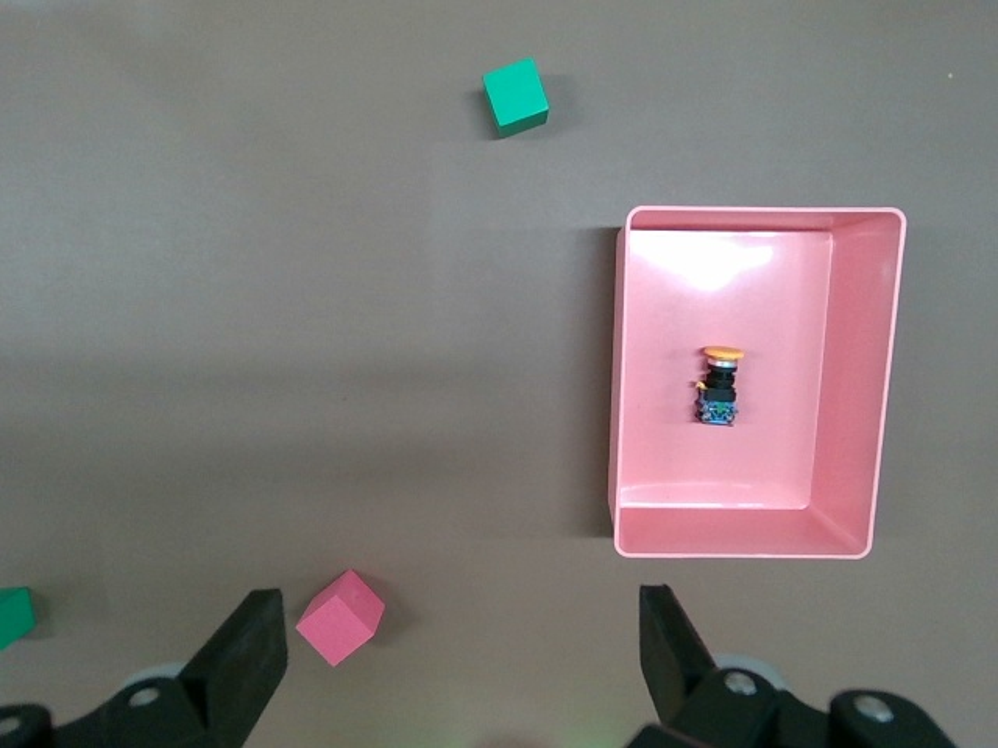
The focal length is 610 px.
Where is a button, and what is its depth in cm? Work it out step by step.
Position in the image: (721, 388)
Edge pixels: (713, 424), (722, 346)
Span in the image = sqrt((722 - 713)^2 + (424 - 346)^2) = 79 px
Actual span ≈ 8.1 cm
Depth = focal length * actual span / span in the image = 610 * 8.1 / 79 = 62.5 cm
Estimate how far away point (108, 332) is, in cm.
64.4
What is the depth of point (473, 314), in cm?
63.1
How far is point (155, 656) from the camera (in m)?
0.706
